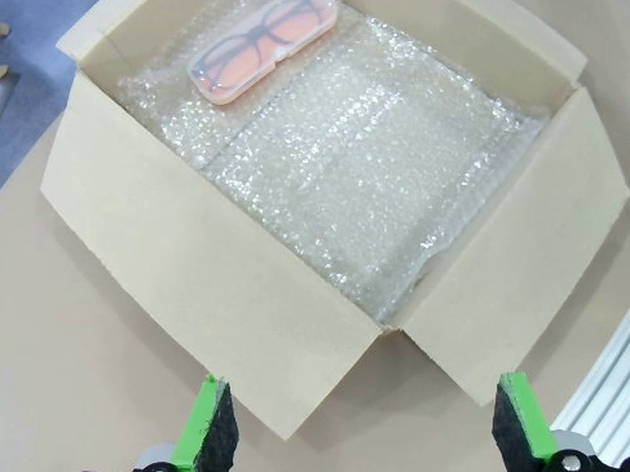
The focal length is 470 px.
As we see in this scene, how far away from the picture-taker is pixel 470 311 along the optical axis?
299 millimetres

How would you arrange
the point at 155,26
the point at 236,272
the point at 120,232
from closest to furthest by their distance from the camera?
the point at 236,272
the point at 120,232
the point at 155,26

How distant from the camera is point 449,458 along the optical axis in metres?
0.358

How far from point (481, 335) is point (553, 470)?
237 mm

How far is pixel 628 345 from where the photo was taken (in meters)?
0.498

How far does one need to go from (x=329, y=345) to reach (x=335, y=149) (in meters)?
0.193

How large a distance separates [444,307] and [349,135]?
19.9cm

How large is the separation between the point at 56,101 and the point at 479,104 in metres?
1.709

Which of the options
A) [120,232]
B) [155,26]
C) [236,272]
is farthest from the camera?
[155,26]

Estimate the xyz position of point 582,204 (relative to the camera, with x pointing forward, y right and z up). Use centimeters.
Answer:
(33.0, 21.2, 2.7)

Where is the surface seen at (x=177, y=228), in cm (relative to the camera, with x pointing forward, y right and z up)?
(34.1, -10.3, 0.6)

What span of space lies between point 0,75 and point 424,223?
6.753 ft

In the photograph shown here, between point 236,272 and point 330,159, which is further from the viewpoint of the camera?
point 330,159

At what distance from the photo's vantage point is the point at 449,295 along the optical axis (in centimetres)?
29.0

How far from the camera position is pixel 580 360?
0.368 m

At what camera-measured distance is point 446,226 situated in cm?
39.2

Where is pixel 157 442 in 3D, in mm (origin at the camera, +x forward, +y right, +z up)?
(383, -147, -186)

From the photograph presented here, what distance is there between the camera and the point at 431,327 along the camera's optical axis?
11.35 inches

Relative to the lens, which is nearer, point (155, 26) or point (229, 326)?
point (229, 326)

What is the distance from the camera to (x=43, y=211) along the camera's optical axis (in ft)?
1.473

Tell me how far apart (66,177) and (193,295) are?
179mm

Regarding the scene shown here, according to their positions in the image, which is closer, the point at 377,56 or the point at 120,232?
the point at 120,232

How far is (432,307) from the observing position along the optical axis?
28.6 cm
